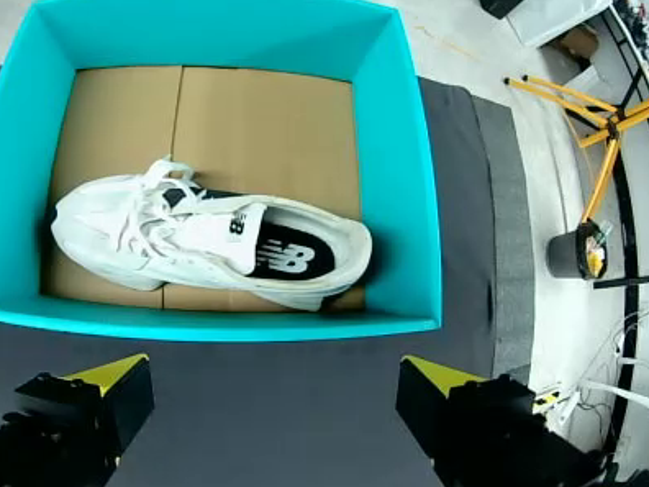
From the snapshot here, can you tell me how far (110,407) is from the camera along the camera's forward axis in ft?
0.227

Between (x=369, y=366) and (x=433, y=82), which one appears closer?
(x=369, y=366)

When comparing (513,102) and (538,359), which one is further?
(513,102)

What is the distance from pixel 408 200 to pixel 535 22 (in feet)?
7.730

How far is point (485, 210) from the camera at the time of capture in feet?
1.476

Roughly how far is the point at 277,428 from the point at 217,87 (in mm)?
389

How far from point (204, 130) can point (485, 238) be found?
38.7 centimetres

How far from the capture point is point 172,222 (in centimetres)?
24.6

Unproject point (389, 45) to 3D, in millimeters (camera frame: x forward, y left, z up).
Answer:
(302, -71, 197)

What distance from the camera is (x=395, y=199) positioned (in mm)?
313

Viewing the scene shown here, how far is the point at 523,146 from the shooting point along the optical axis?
1.563 m

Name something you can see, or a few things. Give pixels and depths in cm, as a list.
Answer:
- white sneaker (215, 243): 23.4 cm

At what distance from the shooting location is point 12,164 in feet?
0.682

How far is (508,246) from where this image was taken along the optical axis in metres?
0.456

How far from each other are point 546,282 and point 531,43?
5.205 ft

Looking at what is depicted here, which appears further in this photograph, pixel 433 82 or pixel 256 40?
pixel 433 82

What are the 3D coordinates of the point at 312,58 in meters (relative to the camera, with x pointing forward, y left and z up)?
(0.356, 0.009, 0.213)

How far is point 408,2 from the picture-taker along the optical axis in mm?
1522
